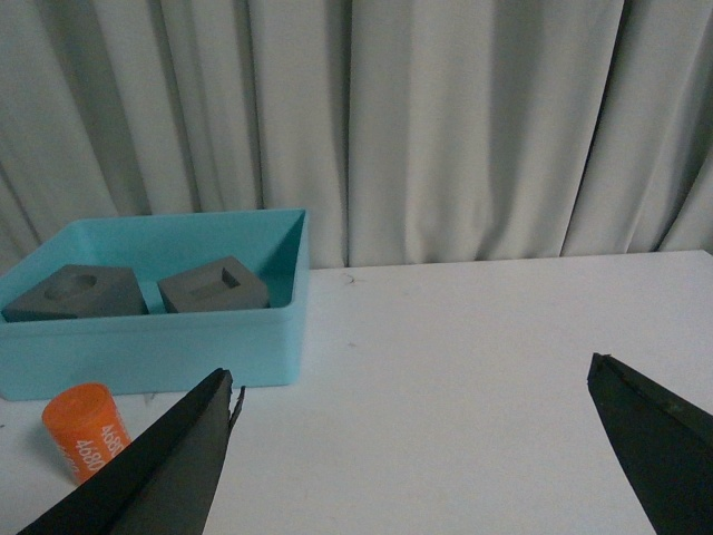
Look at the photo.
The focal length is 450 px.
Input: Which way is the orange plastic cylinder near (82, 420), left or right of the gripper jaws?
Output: Left, that's it.
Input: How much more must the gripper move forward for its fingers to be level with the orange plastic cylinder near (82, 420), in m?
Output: Close to 0.148 m.
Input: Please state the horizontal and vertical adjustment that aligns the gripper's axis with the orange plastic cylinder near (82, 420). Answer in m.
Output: It's 0.209 m to the left and 0.186 m down.
